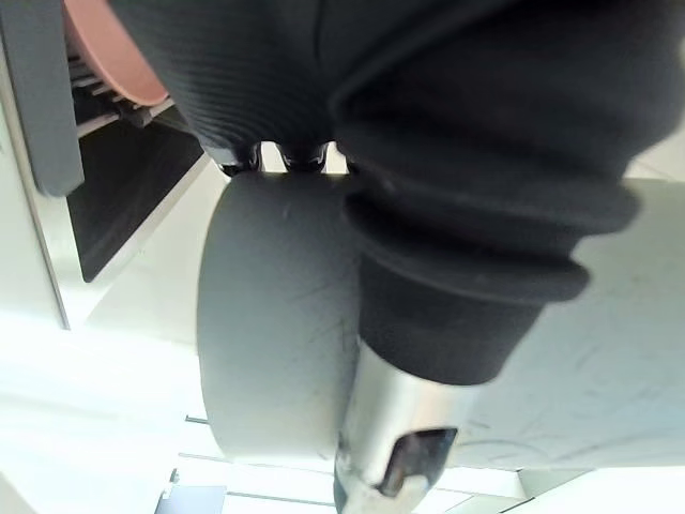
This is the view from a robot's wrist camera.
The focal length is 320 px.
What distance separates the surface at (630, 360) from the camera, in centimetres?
8.7 centimetres.
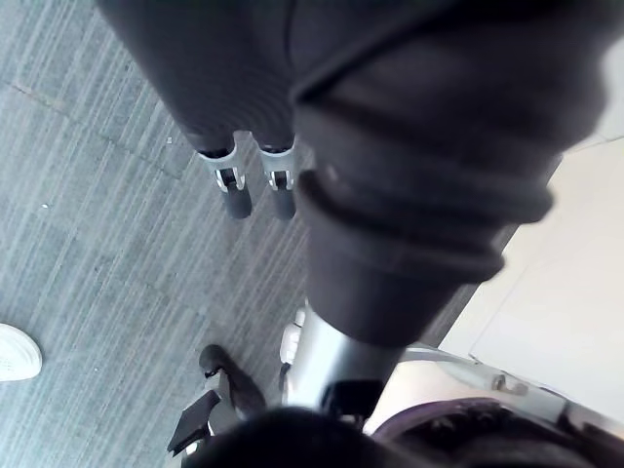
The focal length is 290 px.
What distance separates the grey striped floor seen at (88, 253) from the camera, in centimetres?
55.6 centimetres.
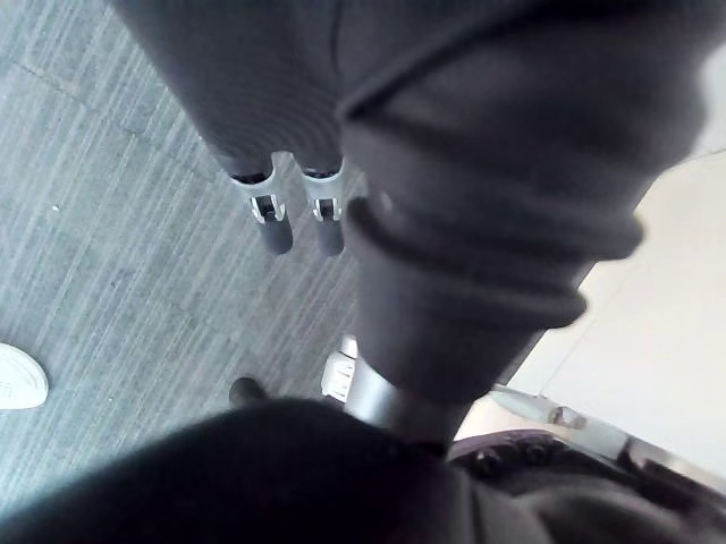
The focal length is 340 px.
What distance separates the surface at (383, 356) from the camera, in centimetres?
6.8 centimetres.
